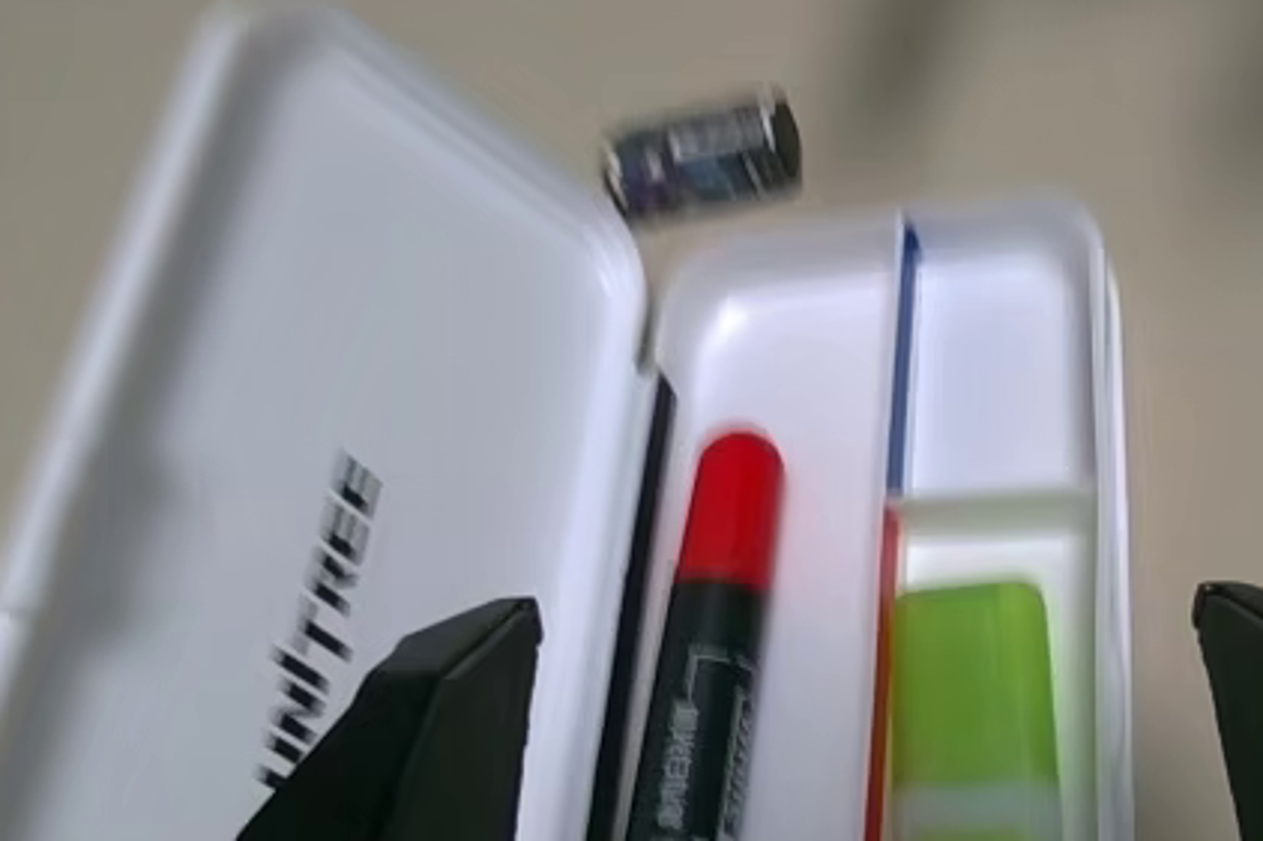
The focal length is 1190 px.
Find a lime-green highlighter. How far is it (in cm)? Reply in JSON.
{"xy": [971, 731], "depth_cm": 18.6}
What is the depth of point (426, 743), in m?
0.095
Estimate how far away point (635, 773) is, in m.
0.196
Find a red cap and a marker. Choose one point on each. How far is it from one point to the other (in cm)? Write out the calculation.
Red cap: pixel (737, 477), depth ≈ 21.6 cm
Marker: pixel (698, 731), depth ≈ 19.4 cm
Difference in the image plane ≈ 4.4 cm
Depth difference = 21.6 - 19.4 = 2.2 cm
Straight-line distance = sqrt(difference in the image plane^2 + depth difference^2) = sqrt(4.4^2 + 2.2^2) = 4.9 cm
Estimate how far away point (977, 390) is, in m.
0.220
